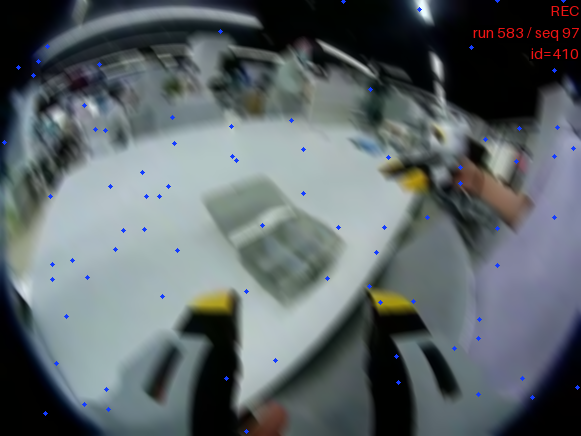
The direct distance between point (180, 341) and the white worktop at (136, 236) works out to 40.2 cm.
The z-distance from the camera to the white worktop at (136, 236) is 31.1 cm.
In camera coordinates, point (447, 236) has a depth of 26.3 cm.
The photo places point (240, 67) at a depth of 303.7 cm.
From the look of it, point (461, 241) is 22.3 cm from the camera.
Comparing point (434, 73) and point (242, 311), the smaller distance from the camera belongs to point (242, 311).
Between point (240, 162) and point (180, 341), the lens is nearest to point (180, 341).
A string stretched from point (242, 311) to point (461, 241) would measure 36.3 cm.
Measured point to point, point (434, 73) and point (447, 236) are 566.0 cm apart.
